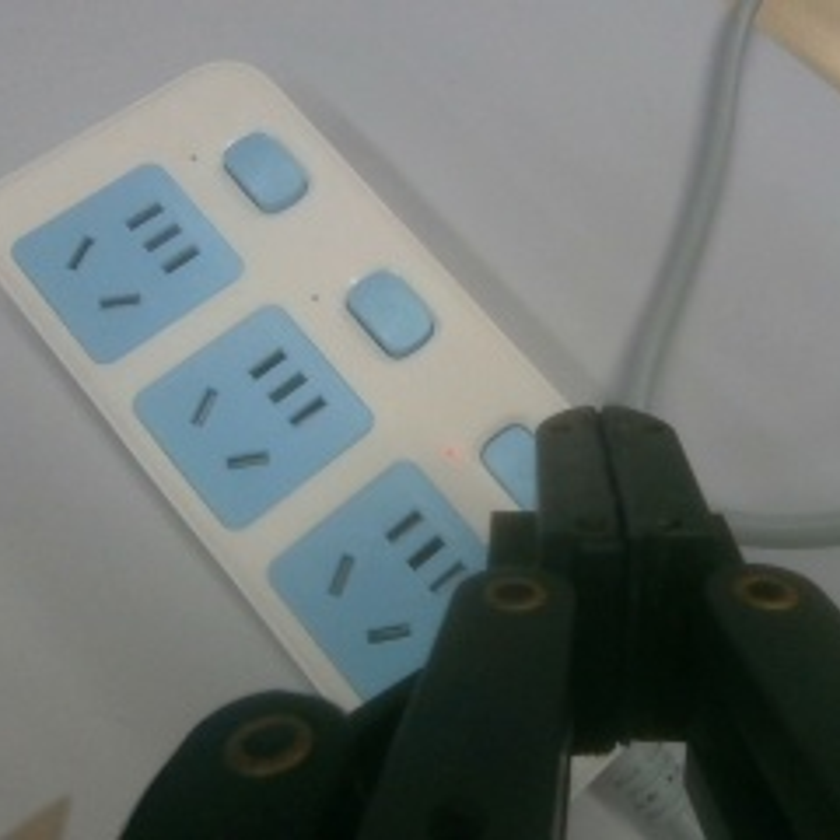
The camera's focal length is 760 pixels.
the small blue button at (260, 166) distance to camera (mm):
162
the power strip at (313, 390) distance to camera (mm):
150
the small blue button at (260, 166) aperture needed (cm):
1.2
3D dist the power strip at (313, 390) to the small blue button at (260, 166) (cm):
5.2
